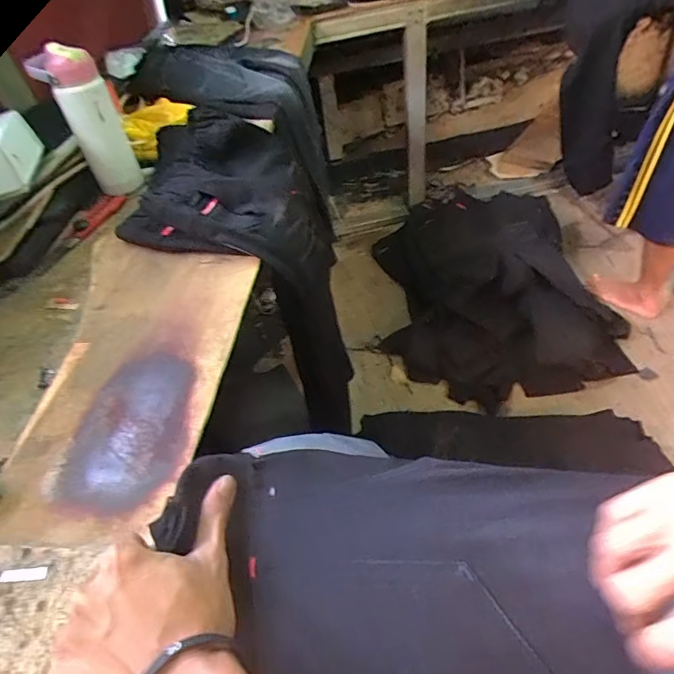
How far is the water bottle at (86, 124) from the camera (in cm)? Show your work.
Edge pixels: (45, 43), (138, 188)
Physical span ≈ 28.1 cm
Apparent span = √((138 - 45)² + (188 - 43)²) = 172 px
Focal length ≈ 490 px
Distance from the camera = focal length · physical span / apparent span = 490 · 28.1 / 172 = 80.1 cm
